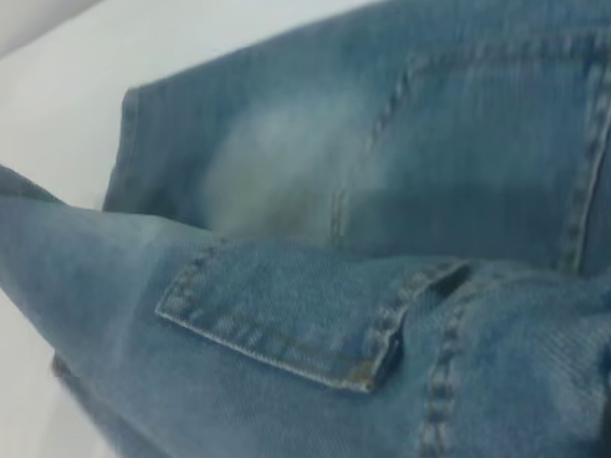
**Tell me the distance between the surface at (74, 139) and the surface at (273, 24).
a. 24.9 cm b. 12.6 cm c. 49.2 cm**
a.

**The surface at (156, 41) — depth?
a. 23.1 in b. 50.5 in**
a.

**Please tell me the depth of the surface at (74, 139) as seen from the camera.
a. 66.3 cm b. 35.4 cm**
a.

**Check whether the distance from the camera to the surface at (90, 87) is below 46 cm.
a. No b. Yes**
a.

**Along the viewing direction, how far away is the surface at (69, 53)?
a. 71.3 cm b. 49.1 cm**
a.

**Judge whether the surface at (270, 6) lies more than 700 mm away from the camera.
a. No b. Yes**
a.

